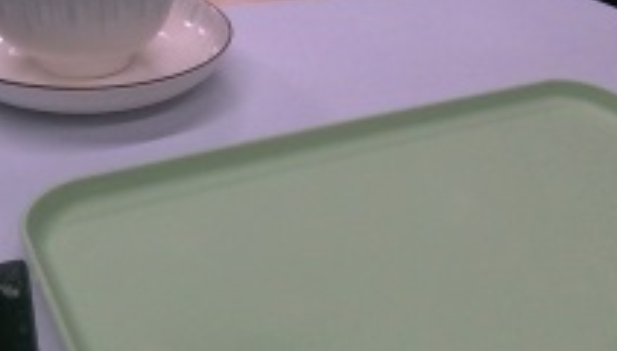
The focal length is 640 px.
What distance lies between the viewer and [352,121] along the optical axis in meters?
0.359

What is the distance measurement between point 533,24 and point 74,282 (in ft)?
1.538

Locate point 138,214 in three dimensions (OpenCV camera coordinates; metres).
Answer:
(-0.077, 0.018, 0.284)

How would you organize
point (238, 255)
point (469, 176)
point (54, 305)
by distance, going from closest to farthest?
point (54, 305), point (238, 255), point (469, 176)

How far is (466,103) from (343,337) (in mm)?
211

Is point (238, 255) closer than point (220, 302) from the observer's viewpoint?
No

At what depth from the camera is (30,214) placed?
261mm

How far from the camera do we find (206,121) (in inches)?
14.67

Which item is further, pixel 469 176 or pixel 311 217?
pixel 469 176

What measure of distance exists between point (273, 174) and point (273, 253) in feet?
0.203

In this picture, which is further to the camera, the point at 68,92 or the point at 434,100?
the point at 434,100

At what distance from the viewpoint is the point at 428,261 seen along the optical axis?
284 mm

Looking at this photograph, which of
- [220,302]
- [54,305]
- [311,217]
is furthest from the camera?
[311,217]

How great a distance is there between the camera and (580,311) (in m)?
0.271

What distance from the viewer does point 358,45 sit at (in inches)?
19.52

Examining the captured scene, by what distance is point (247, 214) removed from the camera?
29.5 centimetres

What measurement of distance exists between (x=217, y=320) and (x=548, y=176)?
212mm

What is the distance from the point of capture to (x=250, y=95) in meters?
0.407

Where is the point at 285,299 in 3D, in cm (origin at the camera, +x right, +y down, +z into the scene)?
(-1.0, 5.0, 25.2)

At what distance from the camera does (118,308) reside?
0.236 m

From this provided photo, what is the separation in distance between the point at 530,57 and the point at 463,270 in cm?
28.7

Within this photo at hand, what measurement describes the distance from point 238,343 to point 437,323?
81 mm

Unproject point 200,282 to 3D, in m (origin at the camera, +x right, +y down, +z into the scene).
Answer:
(-0.044, 0.044, 0.254)
